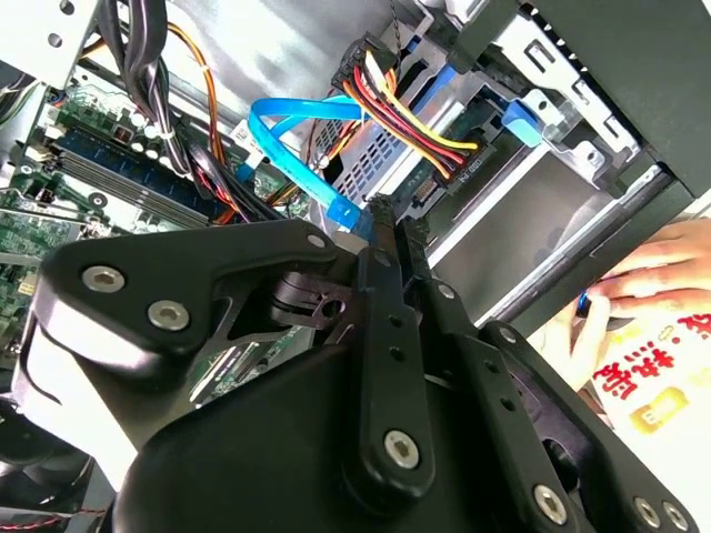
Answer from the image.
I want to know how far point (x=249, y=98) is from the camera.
11.6 in
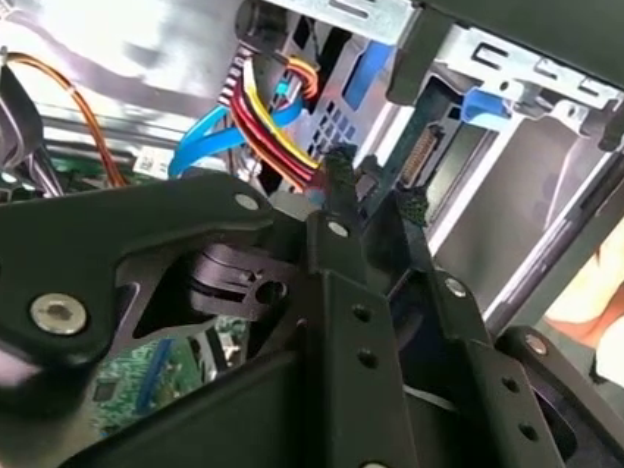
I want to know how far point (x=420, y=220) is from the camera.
6.0 in
